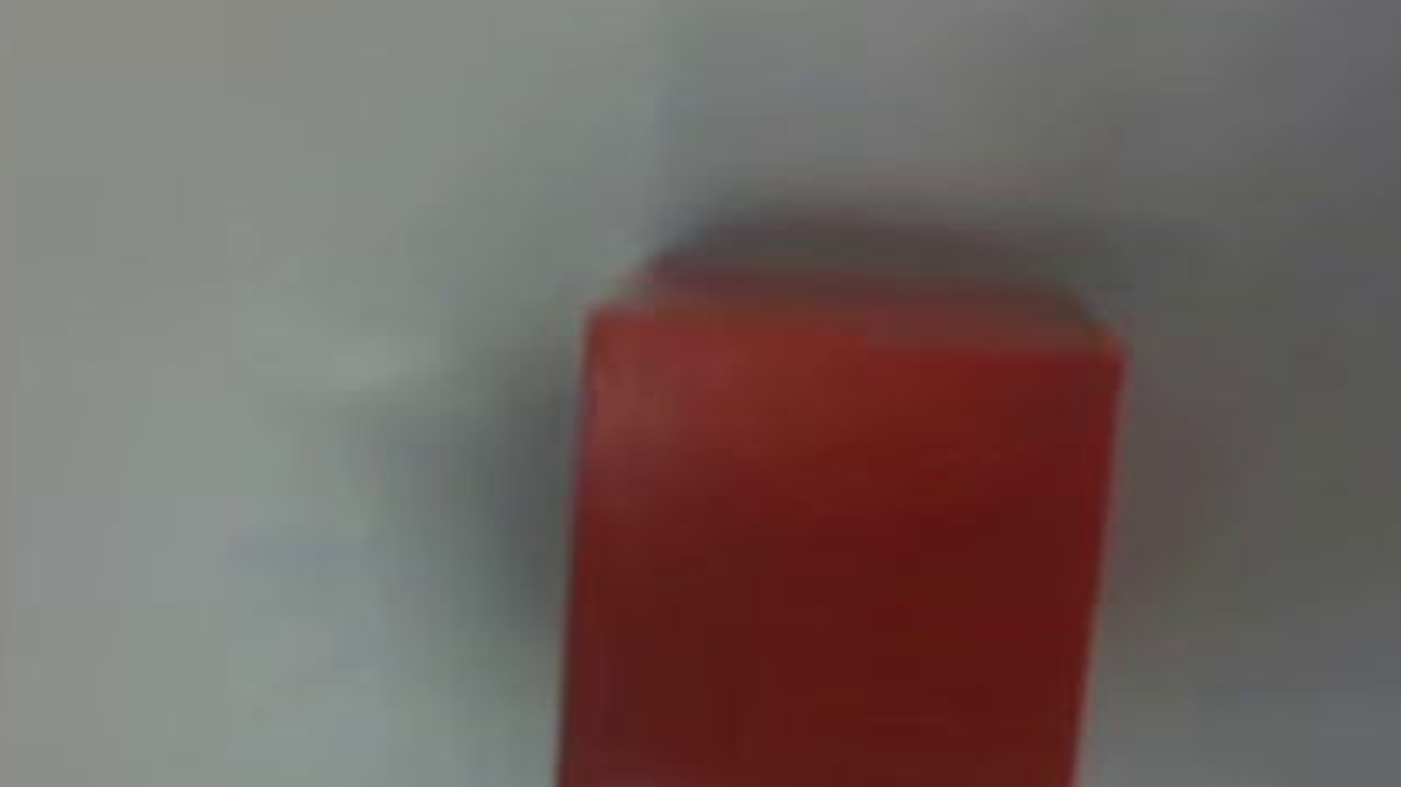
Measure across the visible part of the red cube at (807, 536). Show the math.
Real size ≈ 4.0 cm
Edge pixels: (573, 515), (1101, 563)
Size in pixels = √((1101 − 573)² + (563 − 515)²) = 530 px
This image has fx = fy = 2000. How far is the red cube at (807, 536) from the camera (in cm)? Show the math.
Distance = focal length × real size / size in pixels = 2000 × 4.0 / 530 = 15.1 cm
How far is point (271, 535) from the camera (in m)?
0.188
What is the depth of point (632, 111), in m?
0.178
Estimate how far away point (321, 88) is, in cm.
18.0
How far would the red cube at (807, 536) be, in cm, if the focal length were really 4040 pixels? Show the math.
Distance = focal length × real size / size in pixels = 4040 × 4.0 / 530 = 30.5 cm
